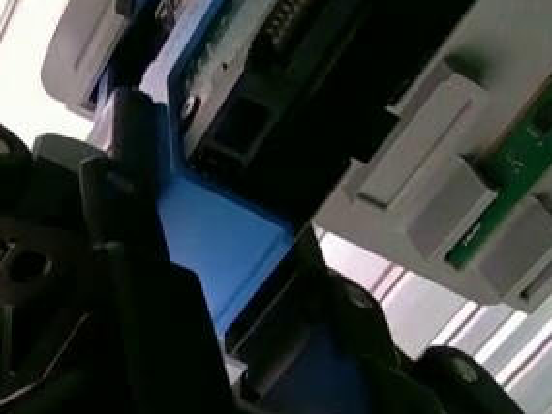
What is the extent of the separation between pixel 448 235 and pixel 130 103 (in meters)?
0.17

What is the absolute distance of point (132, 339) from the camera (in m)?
0.08

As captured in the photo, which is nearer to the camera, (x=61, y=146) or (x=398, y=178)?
(x=61, y=146)

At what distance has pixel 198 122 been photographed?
12.2cm

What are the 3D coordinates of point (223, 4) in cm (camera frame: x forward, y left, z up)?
(14.2, 1.0, 3.7)

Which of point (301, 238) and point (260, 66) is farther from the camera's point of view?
point (301, 238)

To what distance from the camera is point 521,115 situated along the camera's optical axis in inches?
11.26

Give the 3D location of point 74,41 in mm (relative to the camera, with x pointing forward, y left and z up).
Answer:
(247, 66, 55)

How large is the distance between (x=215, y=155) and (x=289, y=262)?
0.96 inches

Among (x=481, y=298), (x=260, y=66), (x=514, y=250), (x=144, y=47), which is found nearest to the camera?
(x=260, y=66)

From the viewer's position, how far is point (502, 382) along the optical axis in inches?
14.30

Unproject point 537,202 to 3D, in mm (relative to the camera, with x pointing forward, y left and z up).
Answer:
(304, -95, 2)

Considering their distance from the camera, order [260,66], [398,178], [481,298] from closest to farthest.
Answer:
1. [260,66]
2. [398,178]
3. [481,298]

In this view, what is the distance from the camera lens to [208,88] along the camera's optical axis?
12.5 centimetres

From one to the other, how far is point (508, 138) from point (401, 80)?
0.19 m

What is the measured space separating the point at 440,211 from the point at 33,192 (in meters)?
0.20

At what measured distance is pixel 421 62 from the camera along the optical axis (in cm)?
11.0

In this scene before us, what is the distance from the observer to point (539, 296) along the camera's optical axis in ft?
1.00

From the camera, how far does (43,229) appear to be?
10.3cm

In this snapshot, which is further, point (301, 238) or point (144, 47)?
point (144, 47)

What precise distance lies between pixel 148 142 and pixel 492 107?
184 millimetres

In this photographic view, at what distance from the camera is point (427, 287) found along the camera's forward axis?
33.1 centimetres

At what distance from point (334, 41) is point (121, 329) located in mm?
52
